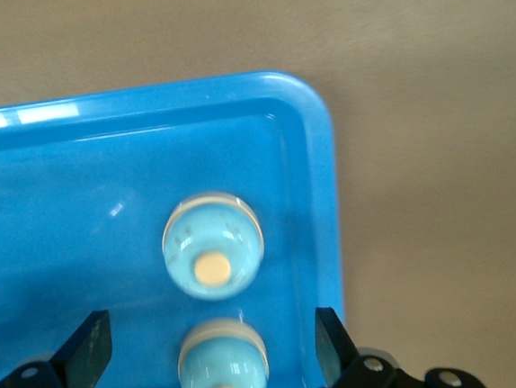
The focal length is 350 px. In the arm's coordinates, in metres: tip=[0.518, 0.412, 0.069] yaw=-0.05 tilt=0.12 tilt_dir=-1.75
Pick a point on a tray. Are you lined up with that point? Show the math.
Tray: at (66, 186)
Spot straight below the gripper: (216, 281)
Error right in the picture ≈ -0.098 m
Error up in the picture ≈ 0.046 m
Picture right, in the arm's axes = (cos(yaw), sin(yaw)) = (cos(-0.05), sin(-0.05)) = (0.999, -0.050)
Picture up, in the arm's axes = (-sin(yaw), cos(yaw)) = (0.050, 0.999)
Move = error right × picture right + error up × picture up = -0.098 × (0.999, -0.050) + 0.046 × (0.050, 0.999) = (-0.096, 0.051) m
Goal = tip + move = (0.518, 0.412) + (-0.096, 0.051) = (0.422, 0.463) m
Distance to move = √((-0.096)² + 0.051²) = 0.109 m
Lined up (within 0.02 m)? 0.109 ≥ 0.02, so no
